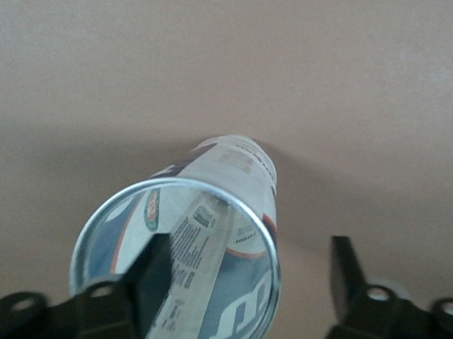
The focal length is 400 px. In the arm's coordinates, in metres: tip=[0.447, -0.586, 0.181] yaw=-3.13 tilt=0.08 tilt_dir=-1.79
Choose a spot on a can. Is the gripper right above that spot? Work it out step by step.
Can: pixel (235, 264)
Spot straight below the gripper: (260, 186)
Offset right in the image ≈ -0.011 m
Offset up in the image ≈ -0.016 m
Image right, in the arm's axes = (cos(yaw), sin(yaw)) = (cos(-3.13), sin(-3.13)) = (-1.000, -0.012)
Image up, in the arm's axes = (-sin(yaw), cos(yaw)) = (0.012, -1.000)
Move = offset right × image right + offset up × image up = -0.011 × (-1.000, -0.012) + (-0.016) × (0.012, -1.000) = (0.011, 0.016) m
Goal = tip + move = (0.447, -0.586) + (0.011, 0.016) = (0.458, -0.570) m
Length of the move = √(0.011² + 0.016²) = 0.019 m
Lined up (within 0.02 m)? 0.019 < 0.02, so yes
